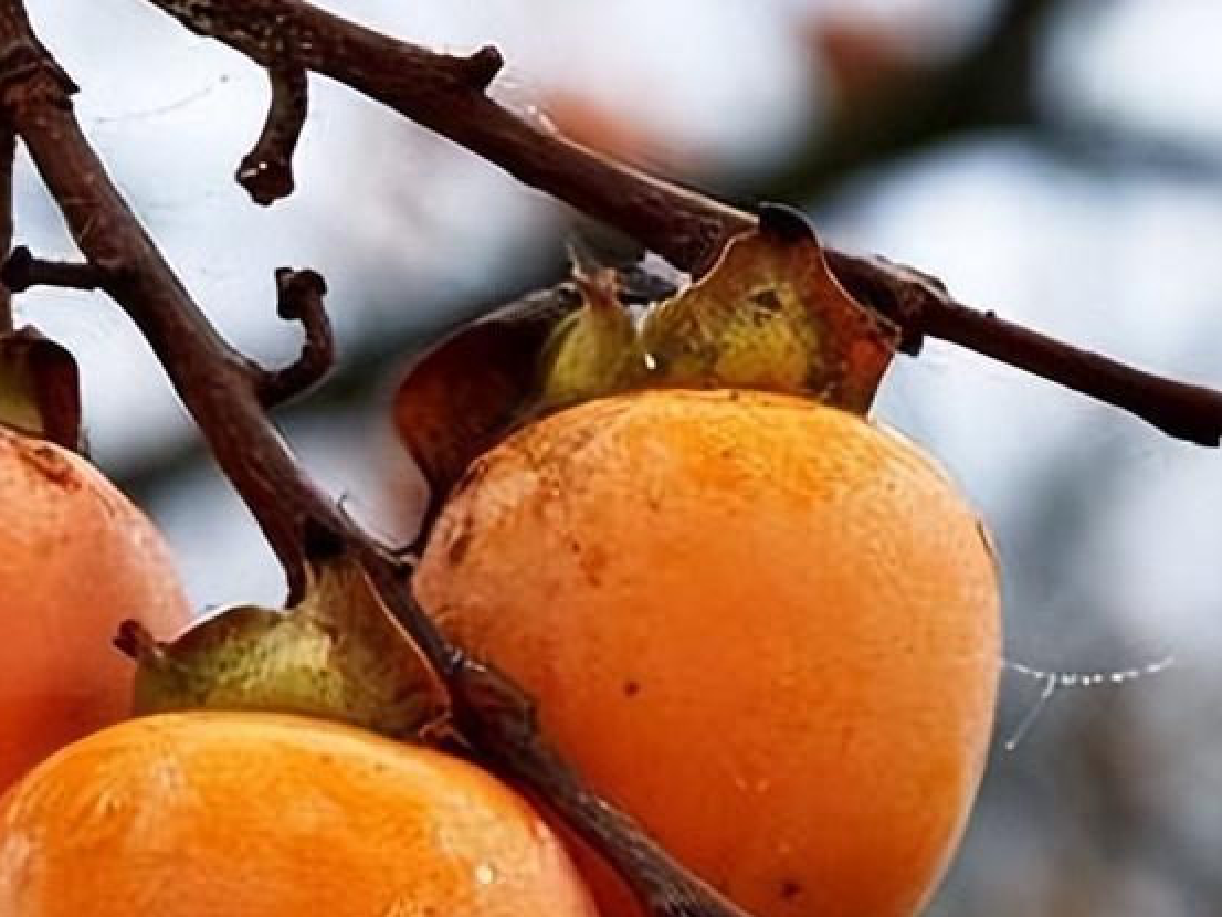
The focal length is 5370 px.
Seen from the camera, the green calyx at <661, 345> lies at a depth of 54.5 cm.
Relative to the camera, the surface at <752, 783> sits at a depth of 51.7 cm.
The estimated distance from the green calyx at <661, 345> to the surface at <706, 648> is 4.2 cm.
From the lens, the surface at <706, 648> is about 51.7 cm away.
